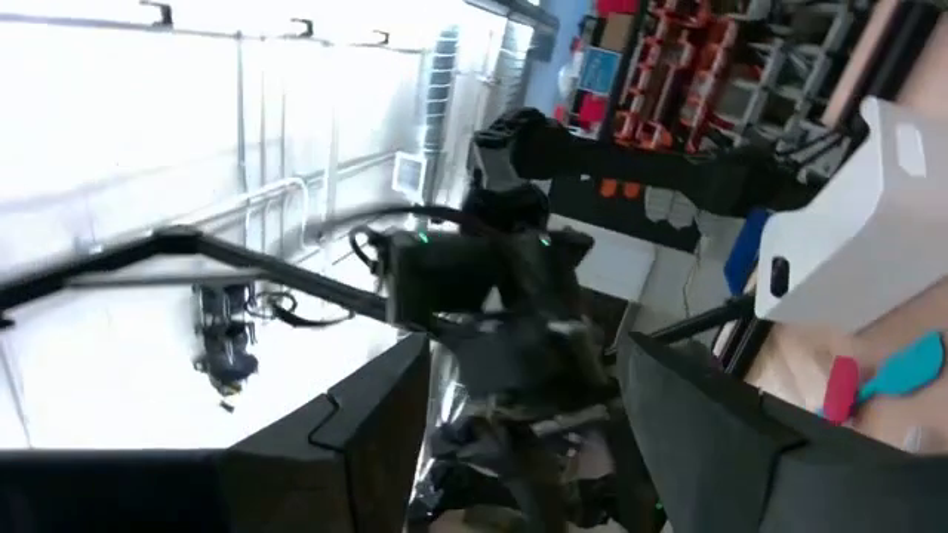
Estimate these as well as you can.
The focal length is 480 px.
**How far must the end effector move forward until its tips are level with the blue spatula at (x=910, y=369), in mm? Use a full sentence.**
Along the gripper's pointing direction, the blue spatula at (x=910, y=369) lies ahead of the fingertips by 229 mm.

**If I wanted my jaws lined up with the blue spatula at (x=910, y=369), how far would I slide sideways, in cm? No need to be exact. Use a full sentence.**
Laterally, the blue spatula at (x=910, y=369) lies away from the gripper tips by 33 cm to the right.

